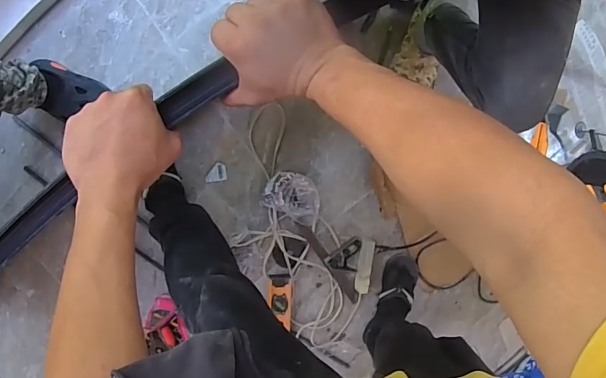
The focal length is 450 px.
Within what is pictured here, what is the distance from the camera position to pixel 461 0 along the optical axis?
102.0cm

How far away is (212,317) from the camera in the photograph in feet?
2.043

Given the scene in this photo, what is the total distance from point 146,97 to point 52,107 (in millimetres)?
645

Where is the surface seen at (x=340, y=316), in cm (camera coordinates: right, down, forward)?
(9.7, 34.7, 116.8)

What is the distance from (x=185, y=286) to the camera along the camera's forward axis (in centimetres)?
73.8

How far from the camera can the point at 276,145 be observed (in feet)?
3.441

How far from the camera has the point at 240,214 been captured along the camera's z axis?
1.065 meters

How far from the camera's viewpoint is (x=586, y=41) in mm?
1104

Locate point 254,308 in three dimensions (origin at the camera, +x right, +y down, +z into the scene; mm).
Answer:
(-78, 184, 674)

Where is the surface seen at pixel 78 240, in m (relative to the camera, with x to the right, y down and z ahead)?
(-0.174, 0.035, 0.309)

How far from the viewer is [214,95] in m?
0.403

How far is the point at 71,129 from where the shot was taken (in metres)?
0.346

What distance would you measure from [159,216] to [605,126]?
1353 millimetres

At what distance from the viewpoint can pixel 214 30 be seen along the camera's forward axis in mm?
378
